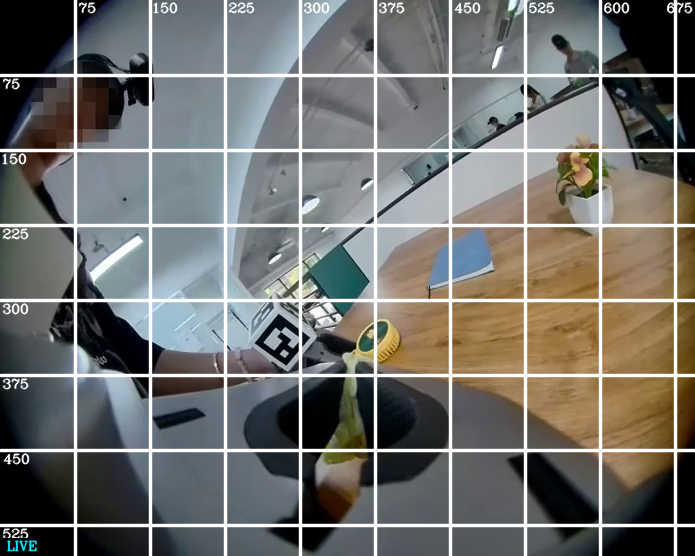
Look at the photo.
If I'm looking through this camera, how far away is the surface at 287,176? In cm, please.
351.9 cm
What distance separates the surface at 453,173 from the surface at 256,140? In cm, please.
155.8 cm
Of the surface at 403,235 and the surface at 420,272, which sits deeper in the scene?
The surface at 403,235
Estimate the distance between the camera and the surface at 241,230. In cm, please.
223.5 cm
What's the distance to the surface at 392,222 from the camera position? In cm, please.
89.7 cm
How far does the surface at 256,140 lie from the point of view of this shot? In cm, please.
106.2 cm
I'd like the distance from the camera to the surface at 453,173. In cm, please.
59.6 cm
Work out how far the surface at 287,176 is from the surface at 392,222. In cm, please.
390.2 cm
